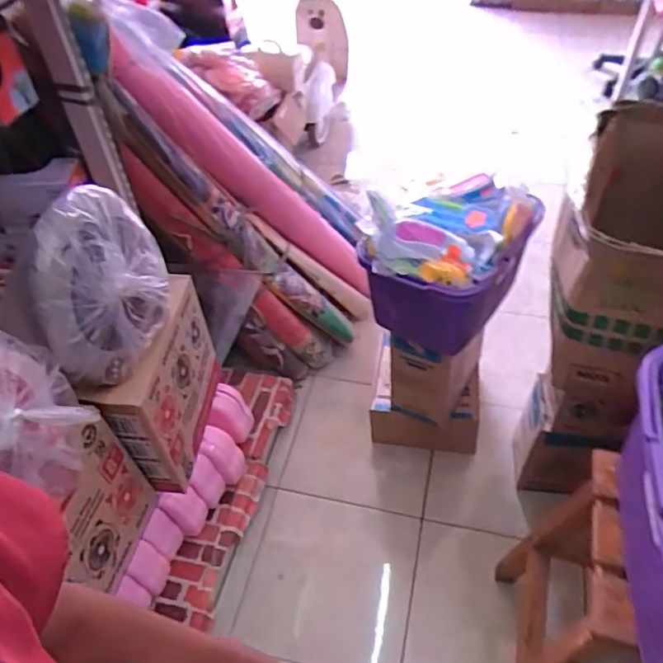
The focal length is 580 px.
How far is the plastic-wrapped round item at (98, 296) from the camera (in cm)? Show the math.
Endpoints: (96, 184), (96, 385)
Actual size ≈ 28.2 cm
Size in the image = 385 - 184 = 201 px
Distance from the camera = focal length · actual size / size in the image = 580 · 28.2 / 201 = 81.4 cm
